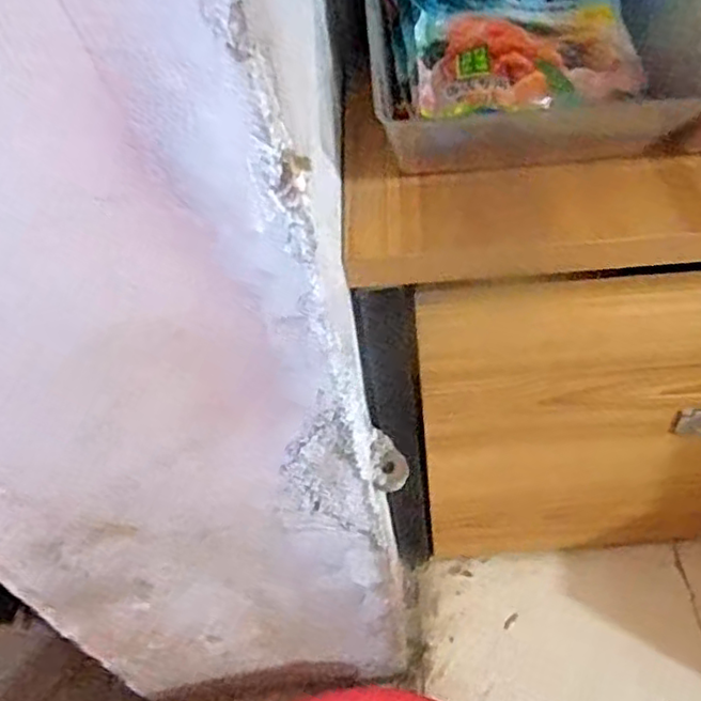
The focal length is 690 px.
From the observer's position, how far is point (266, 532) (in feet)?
1.53

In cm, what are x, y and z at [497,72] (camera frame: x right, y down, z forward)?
(9.1, -17.1, 42.4)

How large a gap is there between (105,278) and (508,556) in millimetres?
577

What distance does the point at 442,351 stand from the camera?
51.9 cm

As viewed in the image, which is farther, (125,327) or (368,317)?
(368,317)

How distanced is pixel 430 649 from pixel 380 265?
1.466 ft

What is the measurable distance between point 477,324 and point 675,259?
5.63 inches

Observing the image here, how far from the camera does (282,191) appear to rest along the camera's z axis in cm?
27.3

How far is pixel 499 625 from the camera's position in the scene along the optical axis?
0.71 meters

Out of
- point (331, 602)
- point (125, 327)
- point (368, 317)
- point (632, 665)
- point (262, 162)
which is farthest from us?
point (632, 665)

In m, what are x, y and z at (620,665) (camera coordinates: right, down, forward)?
(0.274, 0.320, 0.654)

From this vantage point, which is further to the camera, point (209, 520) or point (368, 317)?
point (368, 317)

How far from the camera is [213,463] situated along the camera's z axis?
15.72 inches

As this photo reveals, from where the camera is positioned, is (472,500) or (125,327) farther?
(472,500)

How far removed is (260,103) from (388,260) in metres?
0.22

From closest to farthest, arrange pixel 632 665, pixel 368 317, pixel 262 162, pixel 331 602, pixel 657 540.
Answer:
pixel 262 162 → pixel 368 317 → pixel 331 602 → pixel 632 665 → pixel 657 540

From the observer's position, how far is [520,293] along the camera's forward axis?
18.70 inches

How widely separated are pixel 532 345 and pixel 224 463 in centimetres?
25.5

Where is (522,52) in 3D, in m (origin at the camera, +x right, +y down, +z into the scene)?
(0.108, -0.185, 0.430)

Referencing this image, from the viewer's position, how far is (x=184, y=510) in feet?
1.44

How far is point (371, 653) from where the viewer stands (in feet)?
2.08

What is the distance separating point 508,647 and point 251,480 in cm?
42.6

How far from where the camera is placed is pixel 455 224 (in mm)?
465
